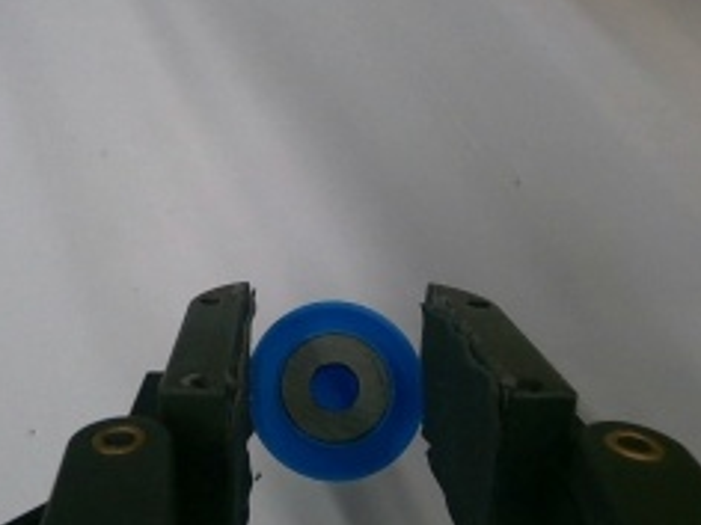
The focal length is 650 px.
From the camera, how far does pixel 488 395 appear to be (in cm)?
7.4

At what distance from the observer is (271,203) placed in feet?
0.52

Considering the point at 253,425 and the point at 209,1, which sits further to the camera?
the point at 209,1

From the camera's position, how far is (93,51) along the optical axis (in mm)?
180

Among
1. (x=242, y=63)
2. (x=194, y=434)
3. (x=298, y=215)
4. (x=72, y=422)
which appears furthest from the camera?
(x=242, y=63)

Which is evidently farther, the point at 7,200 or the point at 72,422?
the point at 7,200

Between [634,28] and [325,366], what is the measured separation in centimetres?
14.1

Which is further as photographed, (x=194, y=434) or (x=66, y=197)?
(x=66, y=197)

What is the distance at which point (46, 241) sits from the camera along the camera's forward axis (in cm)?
15.4

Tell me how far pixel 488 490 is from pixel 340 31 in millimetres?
141

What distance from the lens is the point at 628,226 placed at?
156 mm

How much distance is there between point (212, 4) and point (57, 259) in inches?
3.45

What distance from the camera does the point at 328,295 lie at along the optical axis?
5.84 inches

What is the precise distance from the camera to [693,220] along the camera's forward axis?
0.513 ft

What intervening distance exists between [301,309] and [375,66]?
0.10 m

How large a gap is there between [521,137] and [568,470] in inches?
4.34

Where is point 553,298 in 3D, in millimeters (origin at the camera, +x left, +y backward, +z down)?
(-44, -148, 8)

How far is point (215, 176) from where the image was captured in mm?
162

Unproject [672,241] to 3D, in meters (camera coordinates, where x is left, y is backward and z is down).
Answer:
(-0.071, -0.154, -0.004)

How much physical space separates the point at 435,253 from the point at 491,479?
8.4 centimetres

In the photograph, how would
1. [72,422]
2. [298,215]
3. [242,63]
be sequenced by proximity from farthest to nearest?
1. [242,63]
2. [298,215]
3. [72,422]

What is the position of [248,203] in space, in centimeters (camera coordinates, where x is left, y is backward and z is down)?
(2.6, -15.9, -1.5)

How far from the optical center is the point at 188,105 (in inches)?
6.74
